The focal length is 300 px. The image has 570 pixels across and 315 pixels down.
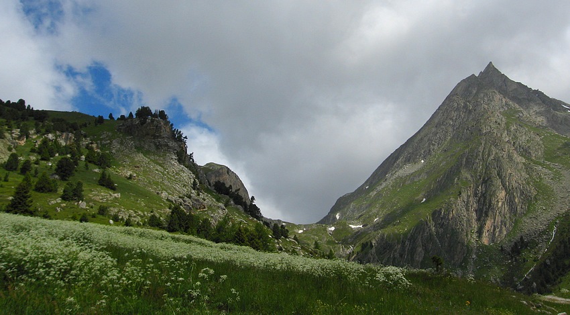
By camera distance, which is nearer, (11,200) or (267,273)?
(267,273)

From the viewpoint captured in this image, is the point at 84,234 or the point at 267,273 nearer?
the point at 267,273

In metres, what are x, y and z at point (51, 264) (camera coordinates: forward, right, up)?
(9.36, -7.26, -3.34)

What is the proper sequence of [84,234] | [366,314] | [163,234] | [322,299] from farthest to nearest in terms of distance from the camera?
[163,234]
[84,234]
[322,299]
[366,314]

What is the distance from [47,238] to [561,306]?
2759 cm

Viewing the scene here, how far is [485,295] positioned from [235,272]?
11.9 m

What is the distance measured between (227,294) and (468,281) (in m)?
15.2

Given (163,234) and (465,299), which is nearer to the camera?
(465,299)

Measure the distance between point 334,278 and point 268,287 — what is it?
3738mm

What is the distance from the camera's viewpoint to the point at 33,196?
233 feet

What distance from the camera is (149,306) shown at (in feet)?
23.5

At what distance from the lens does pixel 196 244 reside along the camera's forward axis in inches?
1072

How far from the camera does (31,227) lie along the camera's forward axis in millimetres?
17859

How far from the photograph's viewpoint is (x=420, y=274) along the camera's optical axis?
1636 centimetres

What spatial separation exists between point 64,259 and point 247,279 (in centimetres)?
591

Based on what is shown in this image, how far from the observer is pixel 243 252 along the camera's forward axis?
23.1 m

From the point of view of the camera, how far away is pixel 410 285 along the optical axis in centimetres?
1295

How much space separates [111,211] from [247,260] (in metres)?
76.1

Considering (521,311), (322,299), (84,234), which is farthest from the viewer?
(84,234)

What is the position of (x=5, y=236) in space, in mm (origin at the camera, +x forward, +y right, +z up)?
(11914, -11108, -3113)

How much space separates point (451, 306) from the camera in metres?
10.7

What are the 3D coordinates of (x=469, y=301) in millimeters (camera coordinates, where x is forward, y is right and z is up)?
(12867, 7917, -6149)

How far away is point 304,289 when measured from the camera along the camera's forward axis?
975 centimetres
